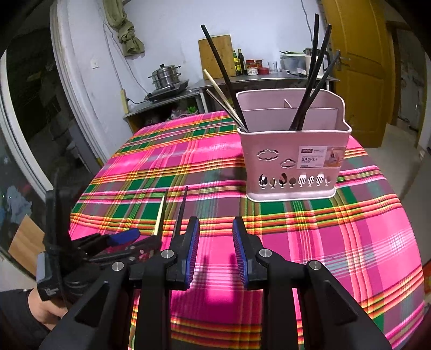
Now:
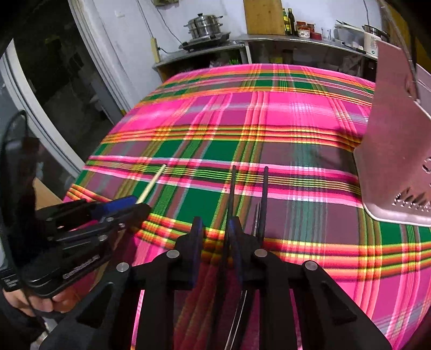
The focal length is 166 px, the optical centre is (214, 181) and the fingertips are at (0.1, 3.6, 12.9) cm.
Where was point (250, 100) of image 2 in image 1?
[186, 148]
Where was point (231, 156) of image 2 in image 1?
[170, 184]
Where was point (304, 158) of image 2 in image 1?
[209, 178]
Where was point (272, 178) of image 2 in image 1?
[189, 191]
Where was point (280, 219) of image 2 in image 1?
[191, 210]
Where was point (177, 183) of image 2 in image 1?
[141, 201]
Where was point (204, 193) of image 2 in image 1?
[154, 204]
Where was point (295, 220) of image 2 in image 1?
[198, 211]
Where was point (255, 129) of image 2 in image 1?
[185, 167]
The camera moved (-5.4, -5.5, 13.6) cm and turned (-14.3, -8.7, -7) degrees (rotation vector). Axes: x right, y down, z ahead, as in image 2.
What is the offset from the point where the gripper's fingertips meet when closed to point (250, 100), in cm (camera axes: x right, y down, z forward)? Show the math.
Same point in image 1: (186, 148)
Lens distortion: too large to triangulate
Estimated depth ≈ 25.0 cm
Right of the camera ≈ 6.0 cm
Down from the camera ≈ -13.4 cm
Offset = (right, down, depth) - fingertips = (6.0, -13.4, 25.0) - (0.1, 3.6, 12.9) = (5.9, -17.0, 12.1) cm
Between the fingers? no
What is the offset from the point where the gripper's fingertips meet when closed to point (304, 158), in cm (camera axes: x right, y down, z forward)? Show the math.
Same point in image 1: (209, 178)
Lens distortion: too large to triangulate
Estimated depth ≈ 15.7 cm
Right of the camera ≈ 9.5 cm
Down from the camera ≈ -2.4 cm
Offset = (right, down, depth) - fingertips = (9.5, -2.4, 15.7) - (0.1, 3.6, 12.9) = (9.4, -6.0, 2.8) cm
Between the fingers? no
